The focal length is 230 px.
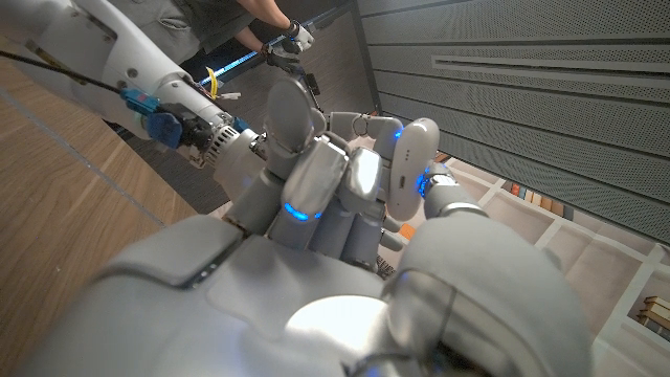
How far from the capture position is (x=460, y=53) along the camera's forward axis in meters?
1.37

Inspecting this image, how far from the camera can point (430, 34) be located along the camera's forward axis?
4.825 ft

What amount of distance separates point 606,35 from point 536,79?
261mm

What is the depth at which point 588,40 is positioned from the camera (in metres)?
0.89

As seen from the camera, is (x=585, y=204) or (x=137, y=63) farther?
(x=585, y=204)

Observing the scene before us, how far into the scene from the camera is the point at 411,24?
155.6 centimetres

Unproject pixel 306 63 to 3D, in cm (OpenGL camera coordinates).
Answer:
(-27.5, 101.2, -191.3)

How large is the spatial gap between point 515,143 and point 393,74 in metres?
1.09

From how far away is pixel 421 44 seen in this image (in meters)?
1.58

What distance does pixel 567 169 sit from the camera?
120.3cm

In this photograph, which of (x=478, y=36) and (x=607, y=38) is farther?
(x=478, y=36)

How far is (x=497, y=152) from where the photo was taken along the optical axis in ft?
4.95

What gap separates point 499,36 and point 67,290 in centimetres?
163.4

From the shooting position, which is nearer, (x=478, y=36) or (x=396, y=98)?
(x=478, y=36)

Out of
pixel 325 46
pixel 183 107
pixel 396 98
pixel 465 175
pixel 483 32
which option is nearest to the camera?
pixel 183 107

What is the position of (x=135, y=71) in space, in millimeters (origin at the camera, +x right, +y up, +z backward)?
(-174, 98, -198)

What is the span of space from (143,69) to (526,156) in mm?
1715

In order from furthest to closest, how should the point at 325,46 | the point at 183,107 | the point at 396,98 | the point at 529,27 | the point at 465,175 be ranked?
the point at 396,98 → the point at 325,46 → the point at 529,27 → the point at 465,175 → the point at 183,107

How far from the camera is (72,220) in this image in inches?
13.31

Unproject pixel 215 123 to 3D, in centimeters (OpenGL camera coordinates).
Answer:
(-11.6, 6.3, -21.7)

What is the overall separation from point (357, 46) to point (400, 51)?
0.50 meters

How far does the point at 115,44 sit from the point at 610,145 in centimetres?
158.3

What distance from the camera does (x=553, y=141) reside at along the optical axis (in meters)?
1.19
